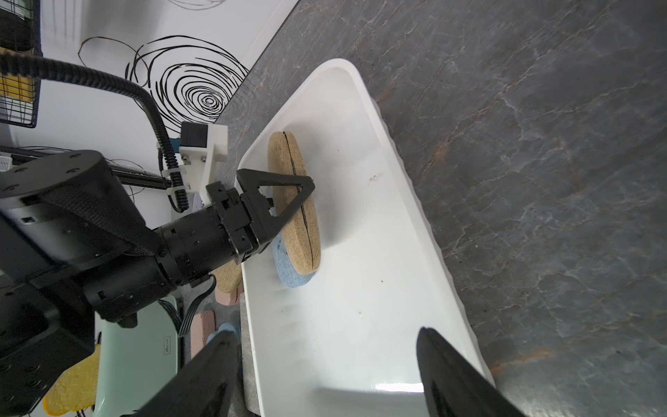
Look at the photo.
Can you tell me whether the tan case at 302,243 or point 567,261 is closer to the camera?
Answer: point 567,261
